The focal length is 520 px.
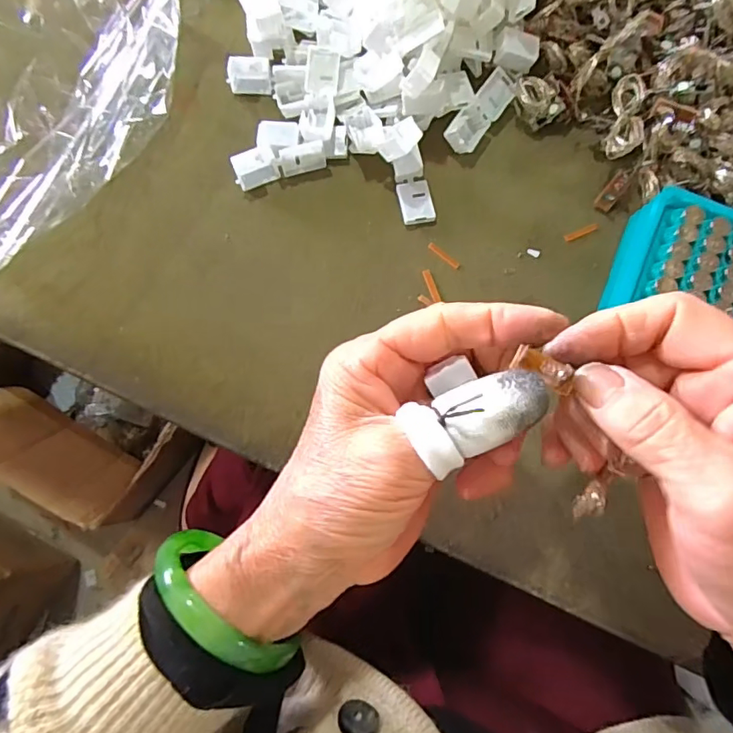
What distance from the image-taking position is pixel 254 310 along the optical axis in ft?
1.002

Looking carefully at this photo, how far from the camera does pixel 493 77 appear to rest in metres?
0.323

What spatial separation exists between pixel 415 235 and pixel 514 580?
202mm

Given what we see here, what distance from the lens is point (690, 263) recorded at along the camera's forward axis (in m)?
0.275

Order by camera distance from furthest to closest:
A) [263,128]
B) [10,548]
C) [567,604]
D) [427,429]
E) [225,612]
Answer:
[10,548] > [263,128] > [567,604] > [225,612] > [427,429]

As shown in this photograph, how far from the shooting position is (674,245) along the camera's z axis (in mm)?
278

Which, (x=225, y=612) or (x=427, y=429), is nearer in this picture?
(x=427, y=429)

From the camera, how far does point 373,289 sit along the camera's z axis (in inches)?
12.14

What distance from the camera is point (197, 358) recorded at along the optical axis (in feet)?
0.973

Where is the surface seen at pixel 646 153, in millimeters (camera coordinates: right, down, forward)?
(168, -128, 311)

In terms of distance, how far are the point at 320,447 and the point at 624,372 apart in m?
0.108

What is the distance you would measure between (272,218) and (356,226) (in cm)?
5.1

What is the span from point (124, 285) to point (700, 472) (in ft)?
0.966

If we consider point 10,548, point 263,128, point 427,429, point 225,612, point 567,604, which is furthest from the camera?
point 10,548

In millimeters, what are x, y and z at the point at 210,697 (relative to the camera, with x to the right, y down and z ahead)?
(-59, 125, 197)

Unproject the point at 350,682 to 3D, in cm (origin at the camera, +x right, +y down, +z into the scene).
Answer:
(-0.9, 17.6, 29.0)

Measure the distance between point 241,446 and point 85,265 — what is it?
142mm

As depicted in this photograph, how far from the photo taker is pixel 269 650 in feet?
0.705

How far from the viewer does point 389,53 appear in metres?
0.304

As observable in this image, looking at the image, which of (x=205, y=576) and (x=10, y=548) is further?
(x=10, y=548)

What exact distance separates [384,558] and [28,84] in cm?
34.4

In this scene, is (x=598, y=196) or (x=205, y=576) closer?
(x=205, y=576)

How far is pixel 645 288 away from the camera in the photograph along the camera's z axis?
27.8cm
